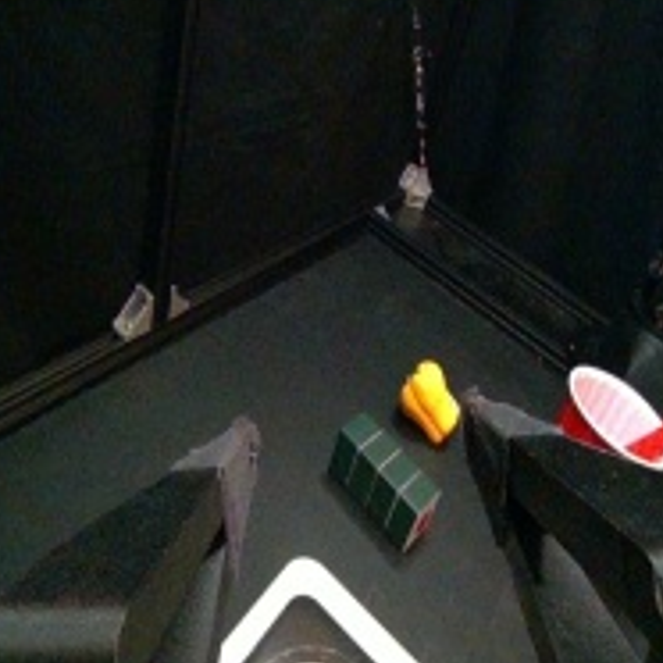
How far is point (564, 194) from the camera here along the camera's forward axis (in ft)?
3.11

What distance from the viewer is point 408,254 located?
0.85m

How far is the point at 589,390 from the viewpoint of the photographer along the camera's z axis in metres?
0.60

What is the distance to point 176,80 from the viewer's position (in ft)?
1.59

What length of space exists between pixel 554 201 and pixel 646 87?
190 millimetres

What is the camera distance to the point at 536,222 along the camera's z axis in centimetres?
98.4

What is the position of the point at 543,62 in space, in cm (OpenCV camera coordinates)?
(35.0, -33.4, 91.3)

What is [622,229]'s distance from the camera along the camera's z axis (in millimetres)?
916

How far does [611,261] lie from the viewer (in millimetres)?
938

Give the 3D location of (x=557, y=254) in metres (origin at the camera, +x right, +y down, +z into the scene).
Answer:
(0.403, -0.102, 0.981)

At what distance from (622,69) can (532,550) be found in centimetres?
92.8

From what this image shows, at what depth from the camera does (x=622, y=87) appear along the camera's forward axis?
86.5 cm

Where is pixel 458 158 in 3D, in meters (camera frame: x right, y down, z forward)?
(0.234, -0.240, 1.030)

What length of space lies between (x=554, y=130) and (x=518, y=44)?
0.12m

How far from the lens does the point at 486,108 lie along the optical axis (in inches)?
38.61
